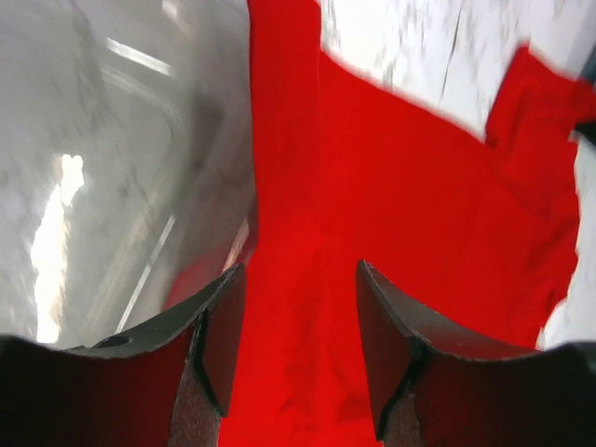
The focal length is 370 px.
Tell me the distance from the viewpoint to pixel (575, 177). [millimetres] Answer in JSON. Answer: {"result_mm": 517}
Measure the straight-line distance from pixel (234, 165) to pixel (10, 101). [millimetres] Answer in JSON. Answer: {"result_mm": 156}
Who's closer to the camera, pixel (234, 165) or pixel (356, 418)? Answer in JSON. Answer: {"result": "pixel (234, 165)"}
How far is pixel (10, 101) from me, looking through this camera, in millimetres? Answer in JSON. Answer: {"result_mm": 240}
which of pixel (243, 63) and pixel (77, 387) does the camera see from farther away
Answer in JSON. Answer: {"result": "pixel (243, 63)"}
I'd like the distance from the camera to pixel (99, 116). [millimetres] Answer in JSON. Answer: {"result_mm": 262}
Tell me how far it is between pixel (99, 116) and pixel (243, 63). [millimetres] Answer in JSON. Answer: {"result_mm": 118}
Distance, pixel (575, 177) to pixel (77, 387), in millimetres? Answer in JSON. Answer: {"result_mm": 638}
